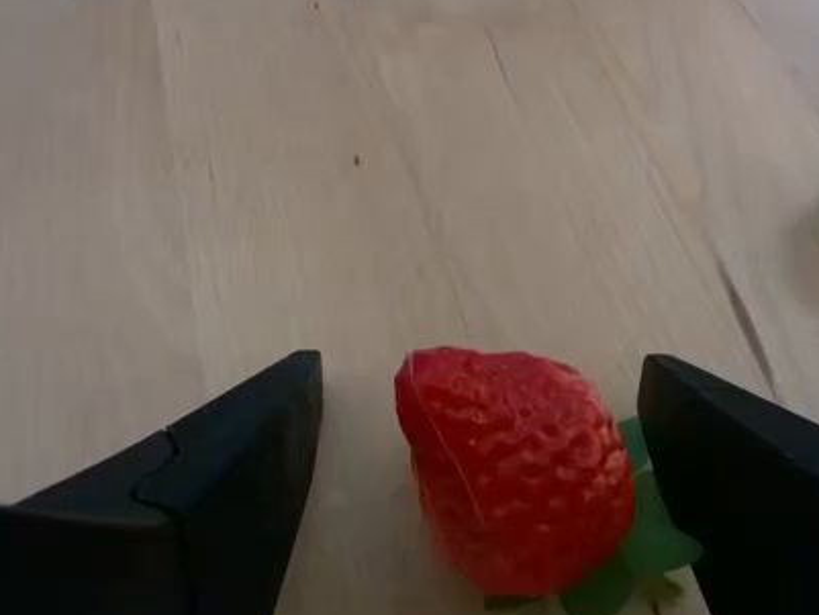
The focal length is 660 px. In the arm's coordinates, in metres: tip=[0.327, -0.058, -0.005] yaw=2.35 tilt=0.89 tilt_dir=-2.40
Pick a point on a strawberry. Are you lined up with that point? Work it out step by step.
Strawberry: pixel (511, 464)
Where the gripper would land if it went straight down: (485, 381)
Offset right in the image ≈ 0.000 m
Offset up in the image ≈ -0.018 m
Image right, in the arm's axes = (cos(yaw), sin(yaw)) = (cos(2.35), sin(2.35)) = (-0.703, 0.711)
Image up, in the arm's axes = (-sin(yaw), cos(yaw)) = (-0.711, -0.703)
Move = offset right * image right + offset up * image up = 0.000 * (-0.703, 0.711) + (-0.018) * (-0.711, -0.703) = (0.013, 0.013) m
Goal = tip + move = (0.327, -0.058) + (0.013, 0.013) = (0.340, -0.045) m
Distance to move = sqrt(0.013^2 + 0.013^2) = 0.018 m
Lined up (within 0.02 m)? 0.018 < 0.02, so yes
